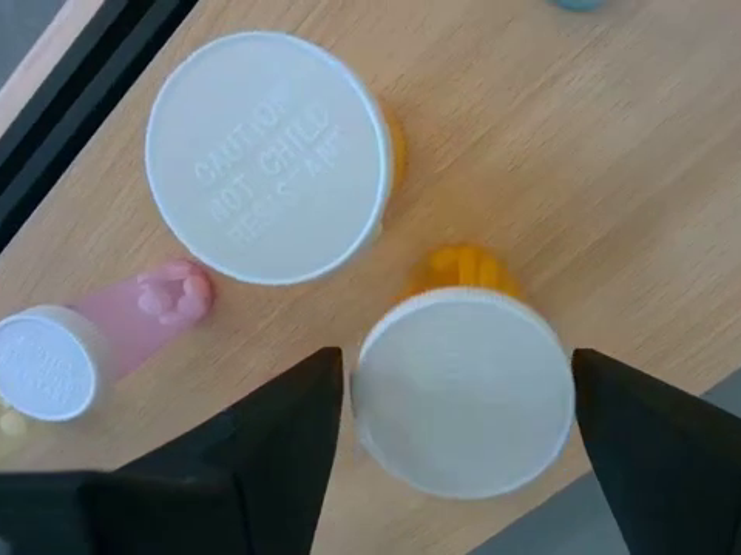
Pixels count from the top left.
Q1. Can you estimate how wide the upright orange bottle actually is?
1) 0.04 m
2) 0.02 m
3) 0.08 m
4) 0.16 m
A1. 1) 0.04 m

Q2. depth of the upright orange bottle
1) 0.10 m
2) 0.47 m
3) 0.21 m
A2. 1) 0.10 m

